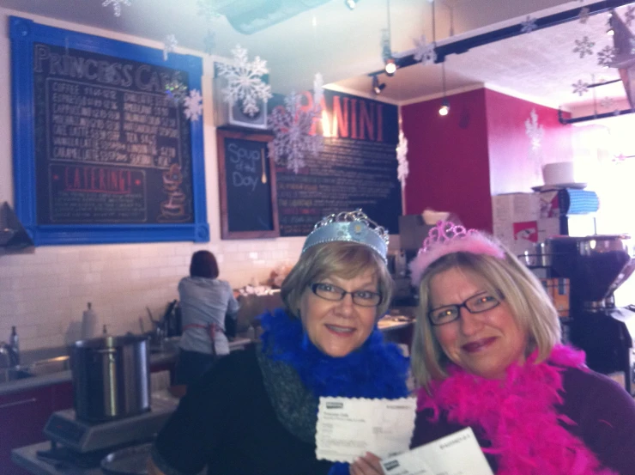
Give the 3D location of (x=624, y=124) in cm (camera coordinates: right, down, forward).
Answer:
(404, -148, 771)

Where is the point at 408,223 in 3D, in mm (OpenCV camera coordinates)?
(982, -148, 6289)

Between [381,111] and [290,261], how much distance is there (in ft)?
7.37

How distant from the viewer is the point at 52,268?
145 inches

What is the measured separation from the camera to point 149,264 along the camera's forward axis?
419cm

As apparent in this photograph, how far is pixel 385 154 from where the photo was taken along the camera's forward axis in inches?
256

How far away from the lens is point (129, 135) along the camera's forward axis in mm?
4078

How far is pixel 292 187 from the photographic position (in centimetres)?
539

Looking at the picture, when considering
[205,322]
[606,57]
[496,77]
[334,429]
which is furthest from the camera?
[496,77]

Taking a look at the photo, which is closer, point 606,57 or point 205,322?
point 606,57

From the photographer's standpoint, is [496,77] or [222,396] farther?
[496,77]

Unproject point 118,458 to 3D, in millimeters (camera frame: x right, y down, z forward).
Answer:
(-621, 690, 1830)

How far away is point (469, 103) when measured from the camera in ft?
20.7

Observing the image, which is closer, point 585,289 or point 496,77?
point 585,289

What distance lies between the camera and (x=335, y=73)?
173 inches

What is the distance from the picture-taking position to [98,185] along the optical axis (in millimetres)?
3896

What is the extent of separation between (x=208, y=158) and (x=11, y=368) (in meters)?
2.08

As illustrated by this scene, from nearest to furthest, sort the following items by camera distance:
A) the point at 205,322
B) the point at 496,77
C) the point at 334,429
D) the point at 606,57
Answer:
the point at 334,429 < the point at 606,57 < the point at 205,322 < the point at 496,77

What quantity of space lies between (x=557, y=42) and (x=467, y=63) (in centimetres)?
80

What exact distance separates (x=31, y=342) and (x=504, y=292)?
3.09 m

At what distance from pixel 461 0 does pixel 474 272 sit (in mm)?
2248

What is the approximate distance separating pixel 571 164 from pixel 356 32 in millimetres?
3589

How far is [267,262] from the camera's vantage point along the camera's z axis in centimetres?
507
